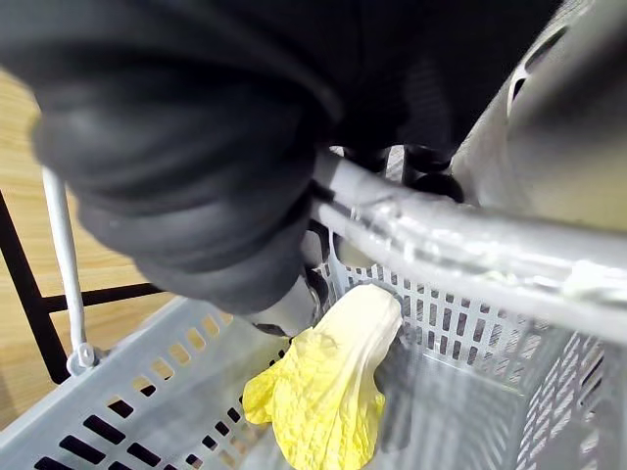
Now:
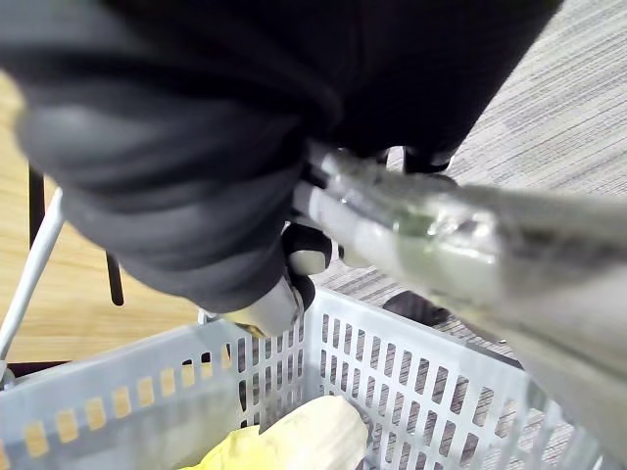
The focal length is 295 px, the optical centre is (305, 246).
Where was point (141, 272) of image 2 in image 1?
on the gripper
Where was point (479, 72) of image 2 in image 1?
on the gripper
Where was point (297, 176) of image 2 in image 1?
on the gripper
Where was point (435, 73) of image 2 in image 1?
on the gripper
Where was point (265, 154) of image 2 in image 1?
on the gripper
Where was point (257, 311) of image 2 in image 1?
on the gripper
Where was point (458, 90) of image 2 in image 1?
on the gripper
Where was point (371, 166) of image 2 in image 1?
on the gripper
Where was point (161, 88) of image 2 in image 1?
on the gripper
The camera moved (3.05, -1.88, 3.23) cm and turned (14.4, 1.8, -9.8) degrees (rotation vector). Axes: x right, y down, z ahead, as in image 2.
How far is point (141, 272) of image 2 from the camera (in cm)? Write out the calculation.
Same point in image 1: it moves with the camera, so can't triangulate
Depth by eye ≈ 8.1 cm
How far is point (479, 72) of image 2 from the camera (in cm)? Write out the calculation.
Same point in image 1: it moves with the camera, so can't triangulate
Depth by eye ≈ 6.1 cm
